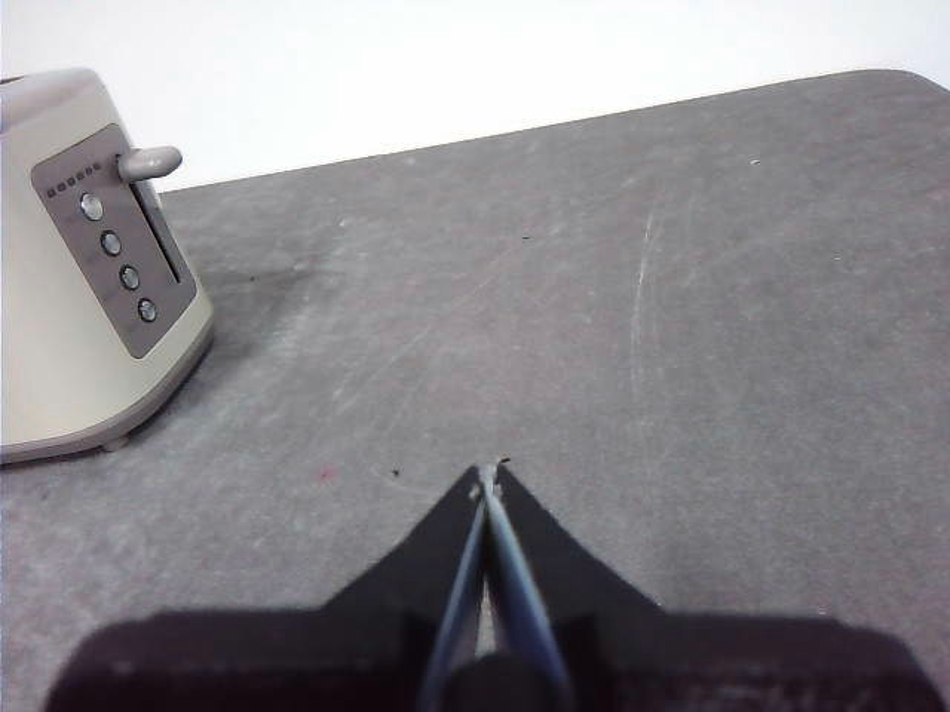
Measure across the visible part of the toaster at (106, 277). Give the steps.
Real span ≈ 19.4 cm
Edge pixels: (106, 91), (106, 447)
Span in pixels = 447 - 91 = 356 px
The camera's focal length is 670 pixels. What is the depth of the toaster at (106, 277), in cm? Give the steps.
Distance from the camera = focal length * real span / span in pixels = 670 * 19.4 / 356 = 36.5 cm
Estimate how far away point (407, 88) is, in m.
0.71
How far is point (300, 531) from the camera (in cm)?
29.7
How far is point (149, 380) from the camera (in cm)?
37.2
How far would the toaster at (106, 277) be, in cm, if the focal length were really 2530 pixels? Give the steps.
Distance from the camera = focal length * real span / span in pixels = 2530 * 19.4 / 356 = 137.9 cm
